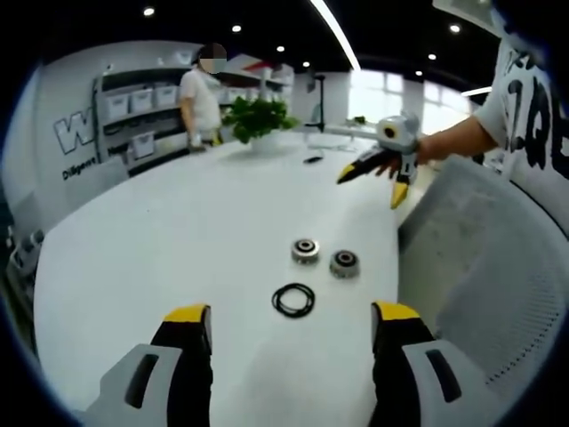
Which is closest to the camera between the spot at (429, 152) and the spot at (239, 108)? Return JSON. Answer: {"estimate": "spot at (429, 152)"}
Which is closest to the camera between the spot at (332, 229) and the spot at (274, 123)? Return JSON. Answer: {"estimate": "spot at (332, 229)"}
Which is closest to the camera between the spot at (185, 253) and the spot at (347, 100)? Return JSON. Answer: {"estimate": "spot at (185, 253)"}
Tell me how far it is between the spot at (347, 100) and the spot at (185, 253). Report lengths in millimeters. Return JSON. Answer: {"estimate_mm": 5251}
Estimate depth: the spot at (444, 254). Report lengths in millimeters. Return JSON. Answer: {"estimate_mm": 211}
Quick check: how far is the spot at (429, 152) from the spot at (332, 229), in millimeters? Return JSON. Answer: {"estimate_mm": 286}
